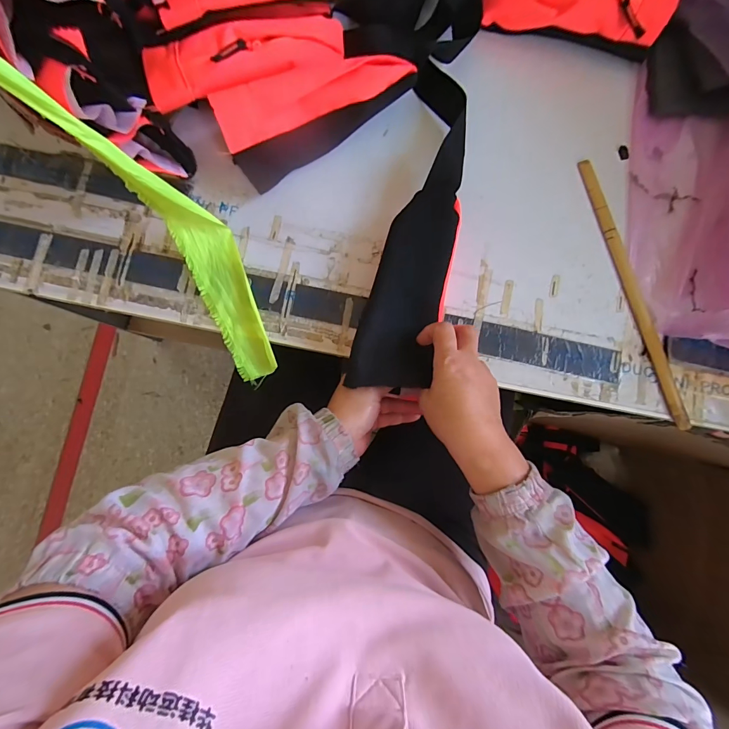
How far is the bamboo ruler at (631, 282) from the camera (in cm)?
43.7
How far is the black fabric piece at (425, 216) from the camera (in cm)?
40.5
